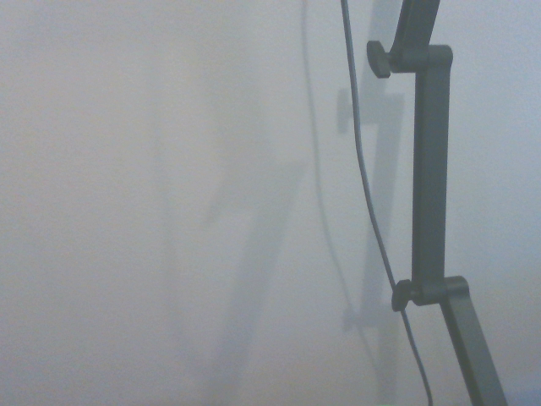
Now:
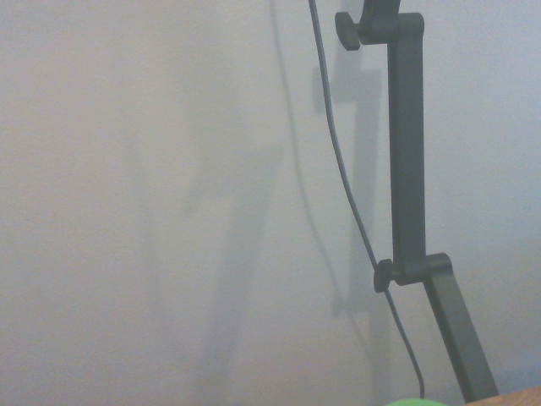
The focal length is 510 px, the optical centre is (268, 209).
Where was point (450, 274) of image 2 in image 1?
[466, 297]
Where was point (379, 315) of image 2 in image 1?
[388, 331]
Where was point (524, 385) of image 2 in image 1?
out of view
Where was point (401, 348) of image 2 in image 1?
[408, 364]
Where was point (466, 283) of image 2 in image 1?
[475, 304]
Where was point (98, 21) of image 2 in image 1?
[137, 38]
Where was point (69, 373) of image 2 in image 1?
[85, 376]
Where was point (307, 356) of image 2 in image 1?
[316, 369]
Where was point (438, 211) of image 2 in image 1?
[451, 233]
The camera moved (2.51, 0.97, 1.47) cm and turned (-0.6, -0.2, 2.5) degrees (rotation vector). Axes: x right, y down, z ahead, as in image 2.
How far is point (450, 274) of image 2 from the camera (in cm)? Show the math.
Same point in image 1: (466, 297)
Lens distortion: small
Without the rotation = (466, 297) rotated by (0.6, 0.2, -2.5) degrees = (471, 283)
Disparity in x = 471 - 450 = 21 px
Pixels from centre = 471 - 268 = 203 px
Depth = (focal length × move right - pixels from centre × move ahead) / disparity = (510 × 2.51 - 203 × 1.47) / 21 = (1280.1 - 298.41) / 21 = 981.69 / 21 = 46.7 cm
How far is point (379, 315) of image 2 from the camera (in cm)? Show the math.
Same point in image 1: (388, 331)
Lens distortion: small
Without the rotation = (388, 331) rotated by (0.6, 0.2, -2.5) degrees = (395, 320)
Disparity in x = 395 - 379 = 16 px
Pixels from centre = 395 - 268 = 127 px
Depth = (focal length × move right - pixels from centre × move ahead) / disparity = (510 × 2.51 - 127 × 1.47) / 16 = (1280.1 - 186.69) / 16 = 1093.41 / 16 = 68.3 cm
